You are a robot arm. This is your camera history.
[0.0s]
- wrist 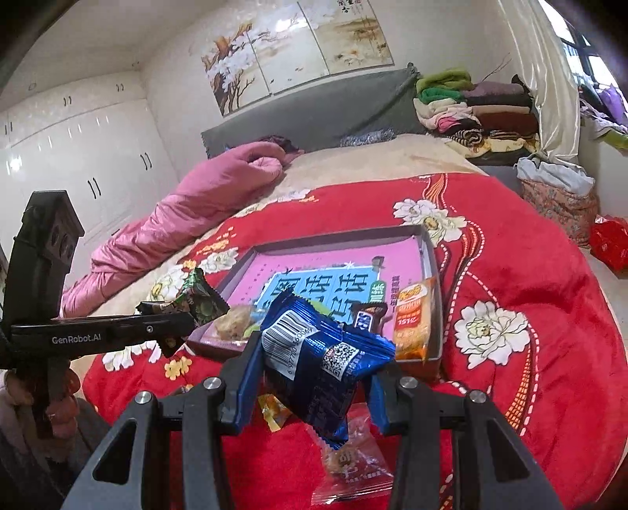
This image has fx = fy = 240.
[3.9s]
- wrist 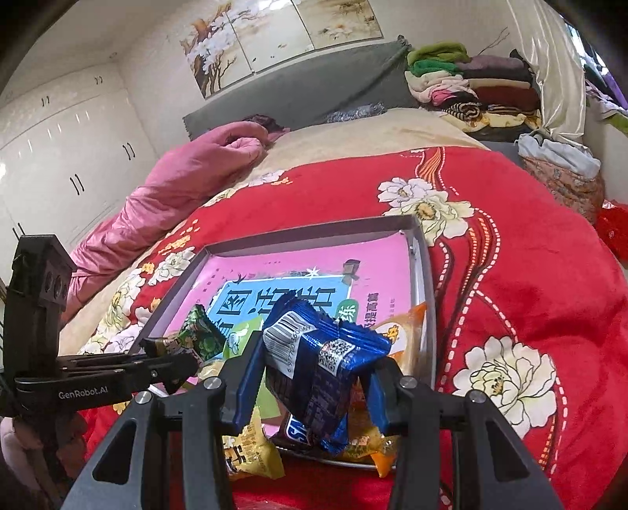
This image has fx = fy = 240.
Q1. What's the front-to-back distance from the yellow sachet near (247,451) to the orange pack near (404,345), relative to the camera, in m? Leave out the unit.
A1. 0.030

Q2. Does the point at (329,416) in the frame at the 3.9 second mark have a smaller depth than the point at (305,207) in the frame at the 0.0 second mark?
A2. Yep

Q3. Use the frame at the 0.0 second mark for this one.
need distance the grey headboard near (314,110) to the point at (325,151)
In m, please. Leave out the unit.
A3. 0.533

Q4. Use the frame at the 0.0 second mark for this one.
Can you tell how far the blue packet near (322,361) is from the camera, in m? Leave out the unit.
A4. 0.090

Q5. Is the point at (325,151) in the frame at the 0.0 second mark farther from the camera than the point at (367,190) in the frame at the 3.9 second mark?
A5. Yep

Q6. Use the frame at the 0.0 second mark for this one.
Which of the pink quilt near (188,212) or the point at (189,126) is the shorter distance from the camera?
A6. pink quilt near (188,212)

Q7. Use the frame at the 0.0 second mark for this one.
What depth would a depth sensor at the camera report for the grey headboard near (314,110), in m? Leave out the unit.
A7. 1.736

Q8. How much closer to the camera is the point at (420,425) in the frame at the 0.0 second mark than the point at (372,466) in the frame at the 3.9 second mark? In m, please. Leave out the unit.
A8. 0.030

